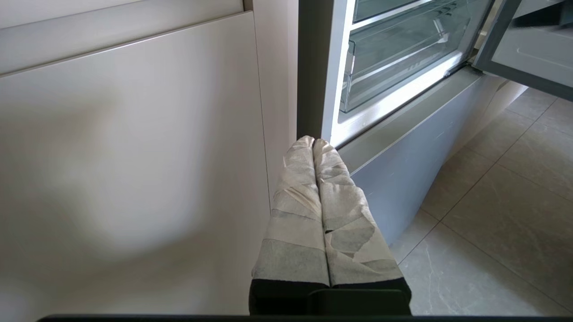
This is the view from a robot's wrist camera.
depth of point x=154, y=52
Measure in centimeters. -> 25.7 cm.
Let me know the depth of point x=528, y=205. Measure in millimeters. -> 1355 mm.
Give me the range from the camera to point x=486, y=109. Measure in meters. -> 1.362 m.
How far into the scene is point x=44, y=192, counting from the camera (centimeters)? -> 25.5 cm.
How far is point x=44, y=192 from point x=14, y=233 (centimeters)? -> 4.5 cm.
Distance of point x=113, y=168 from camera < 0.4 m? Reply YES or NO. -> YES.
